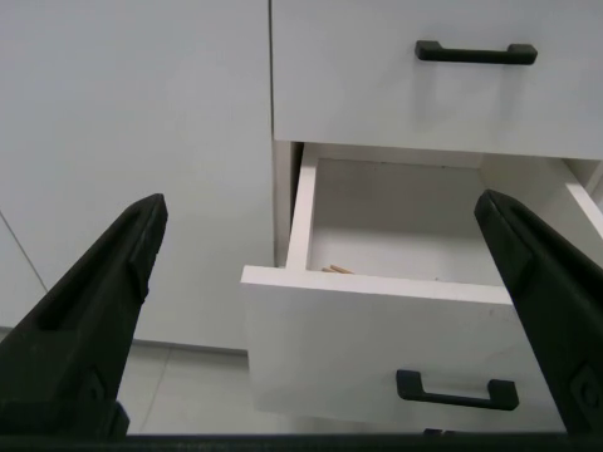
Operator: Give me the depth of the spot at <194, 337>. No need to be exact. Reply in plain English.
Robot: In camera coordinates, the spot at <194, 337> has a depth of 667 millimetres.
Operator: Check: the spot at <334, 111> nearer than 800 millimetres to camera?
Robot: Yes
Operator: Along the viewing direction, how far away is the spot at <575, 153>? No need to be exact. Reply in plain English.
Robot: The image puts the spot at <575, 153> at a depth of 433 millimetres.
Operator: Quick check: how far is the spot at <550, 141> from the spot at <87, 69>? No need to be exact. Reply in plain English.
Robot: The real-world distance between the spot at <550, 141> and the spot at <87, 69> is approximately 474 millimetres.
